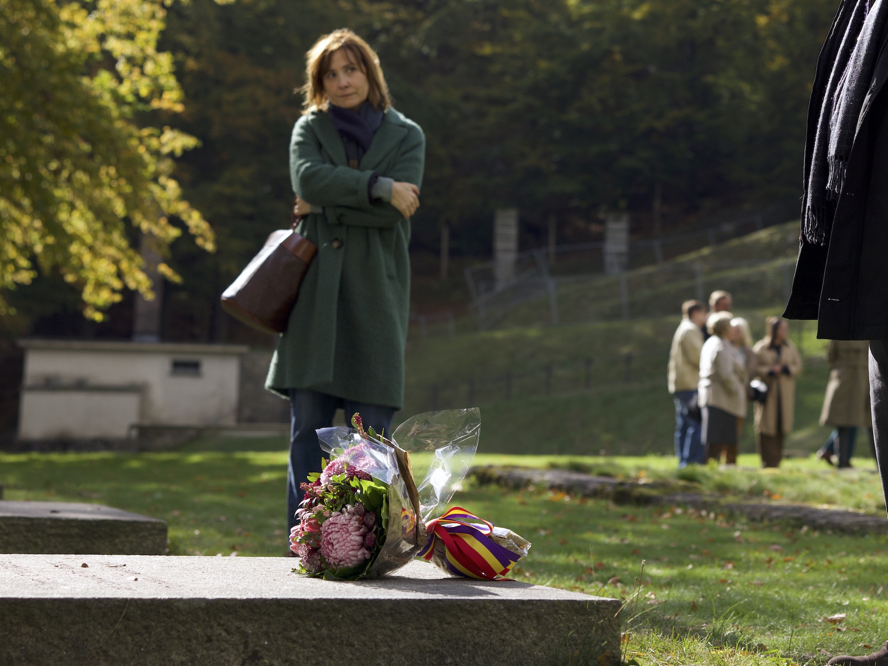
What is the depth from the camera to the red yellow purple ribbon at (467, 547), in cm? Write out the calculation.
Opposite edges: (425, 526), (512, 567)
Physical size across the line of sight ≈ 29.2 cm
Apparent size = √((512 - 425)² + (567 - 526)²) = 96 px
Focal length ≈ 1400 px
Depth = focal length × physical size / apparent size = 1400 × 29.2 / 96 = 425.8 cm
